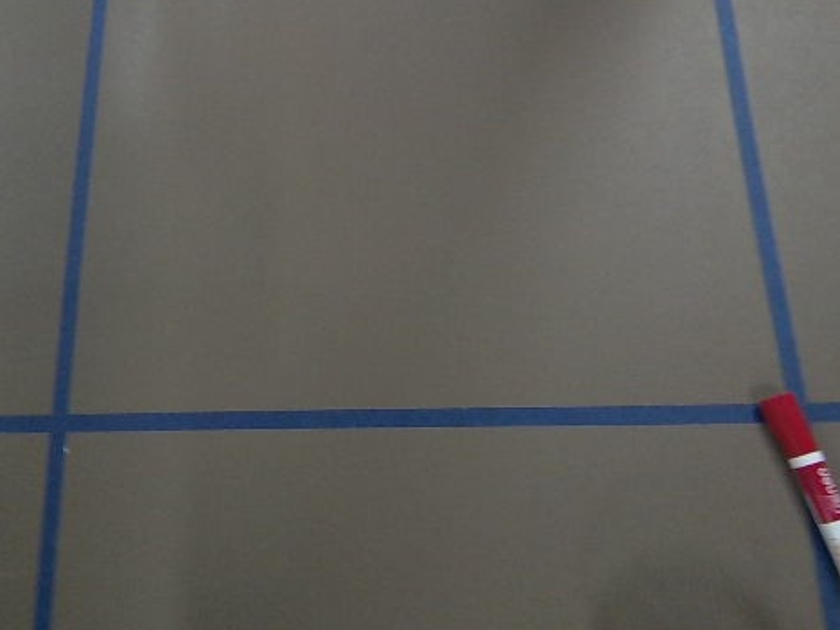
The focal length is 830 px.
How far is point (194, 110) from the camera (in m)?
0.526
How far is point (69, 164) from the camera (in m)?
0.526
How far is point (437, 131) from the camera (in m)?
0.501
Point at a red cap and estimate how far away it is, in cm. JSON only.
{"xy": [785, 415], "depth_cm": 41.9}
